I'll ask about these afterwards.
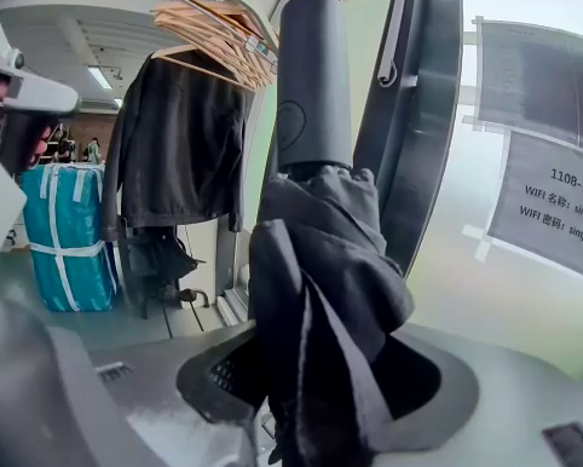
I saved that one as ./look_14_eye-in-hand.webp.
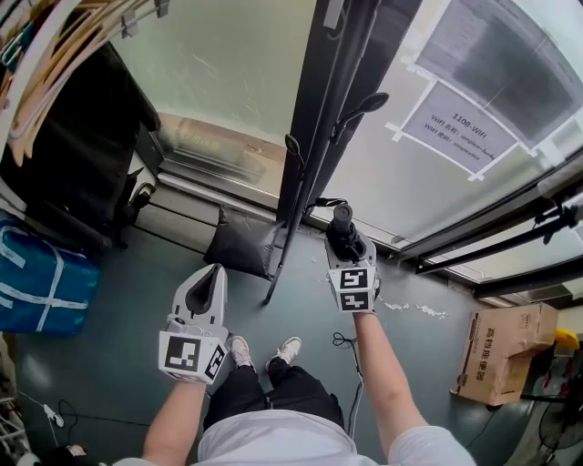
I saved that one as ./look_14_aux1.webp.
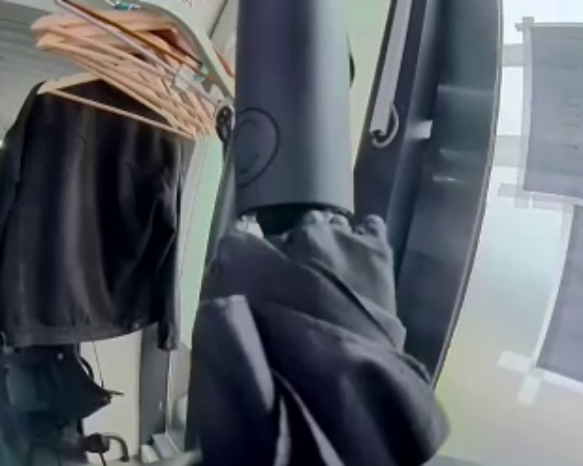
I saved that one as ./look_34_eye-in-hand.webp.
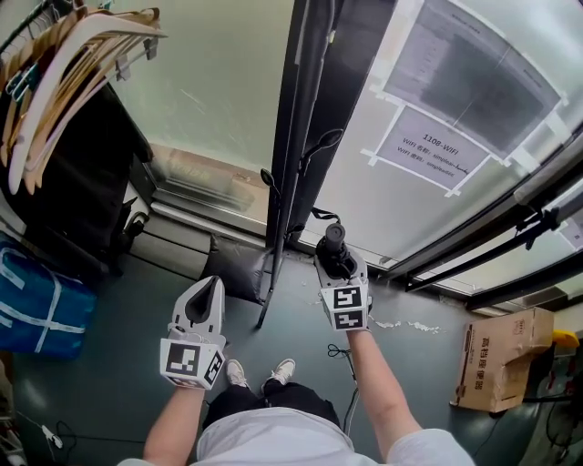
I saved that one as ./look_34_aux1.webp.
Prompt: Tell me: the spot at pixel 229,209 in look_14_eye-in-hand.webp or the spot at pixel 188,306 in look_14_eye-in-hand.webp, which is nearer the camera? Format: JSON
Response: {"answer": "spot at pixel 229,209 in look_14_eye-in-hand.webp"}

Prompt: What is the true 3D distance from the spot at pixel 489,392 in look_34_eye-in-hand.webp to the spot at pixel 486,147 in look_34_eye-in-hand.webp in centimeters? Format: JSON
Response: {"answer_cm": 33.4}

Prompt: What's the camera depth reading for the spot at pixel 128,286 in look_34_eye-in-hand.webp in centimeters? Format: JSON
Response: {"answer_cm": 76.0}

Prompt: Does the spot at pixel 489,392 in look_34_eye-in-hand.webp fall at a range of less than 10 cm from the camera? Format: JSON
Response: {"answer": false}

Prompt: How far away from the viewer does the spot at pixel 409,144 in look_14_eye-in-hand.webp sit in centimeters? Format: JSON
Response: {"answer_cm": 30.6}

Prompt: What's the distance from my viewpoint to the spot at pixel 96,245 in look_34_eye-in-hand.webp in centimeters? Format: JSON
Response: {"answer_cm": 68.3}

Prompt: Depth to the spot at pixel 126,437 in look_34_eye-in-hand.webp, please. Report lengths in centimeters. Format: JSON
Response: {"answer_cm": 96.7}

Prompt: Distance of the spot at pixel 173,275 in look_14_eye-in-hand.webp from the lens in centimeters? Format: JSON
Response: {"answer_cm": 99.0}

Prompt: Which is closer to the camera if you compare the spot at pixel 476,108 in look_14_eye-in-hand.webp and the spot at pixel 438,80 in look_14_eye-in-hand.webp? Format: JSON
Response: {"answer": "spot at pixel 476,108 in look_14_eye-in-hand.webp"}

